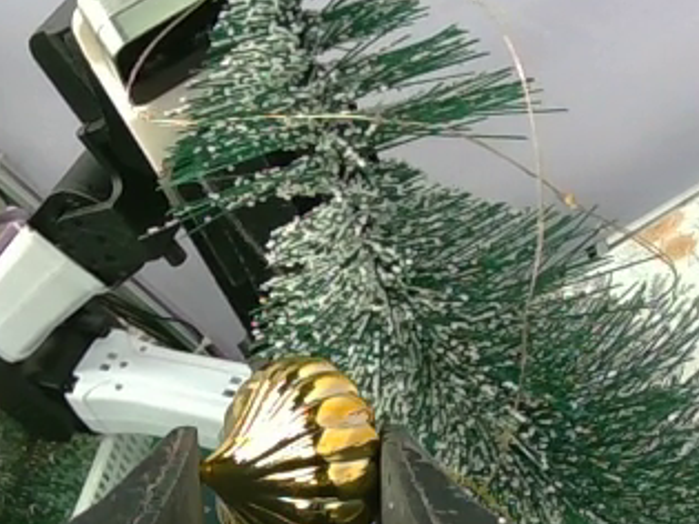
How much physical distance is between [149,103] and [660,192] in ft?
1.961

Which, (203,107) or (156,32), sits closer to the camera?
(203,107)

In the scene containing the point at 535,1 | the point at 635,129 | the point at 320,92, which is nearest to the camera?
the point at 320,92

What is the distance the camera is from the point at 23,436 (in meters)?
0.688

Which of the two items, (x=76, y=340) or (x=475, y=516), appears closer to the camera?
(x=475, y=516)

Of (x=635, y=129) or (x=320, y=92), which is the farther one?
(x=635, y=129)

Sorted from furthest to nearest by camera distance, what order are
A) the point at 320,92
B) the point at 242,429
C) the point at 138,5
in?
the point at 138,5 → the point at 320,92 → the point at 242,429

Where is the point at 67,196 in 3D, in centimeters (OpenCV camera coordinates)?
(-13.4, -3.1, 40.7)

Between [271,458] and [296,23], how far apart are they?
0.094m

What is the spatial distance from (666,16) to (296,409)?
2.135ft

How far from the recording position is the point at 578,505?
197mm

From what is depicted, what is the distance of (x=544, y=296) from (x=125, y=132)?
9.30 inches

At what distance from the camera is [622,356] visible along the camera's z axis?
20.1 cm

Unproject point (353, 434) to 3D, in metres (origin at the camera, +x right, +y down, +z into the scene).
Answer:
(0.001, 0.027, 0.135)

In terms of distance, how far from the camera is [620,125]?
74.9cm

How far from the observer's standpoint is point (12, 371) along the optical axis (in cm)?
58.7

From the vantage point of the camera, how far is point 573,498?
0.196 meters

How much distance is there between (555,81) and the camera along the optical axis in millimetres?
732

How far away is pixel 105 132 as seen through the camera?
37.5 cm

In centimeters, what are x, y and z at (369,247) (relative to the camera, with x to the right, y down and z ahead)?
(0.4, -0.3, 18.8)

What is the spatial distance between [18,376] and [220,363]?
14.5cm

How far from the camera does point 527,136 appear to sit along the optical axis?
0.748 m

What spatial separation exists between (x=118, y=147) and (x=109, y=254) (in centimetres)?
6.3
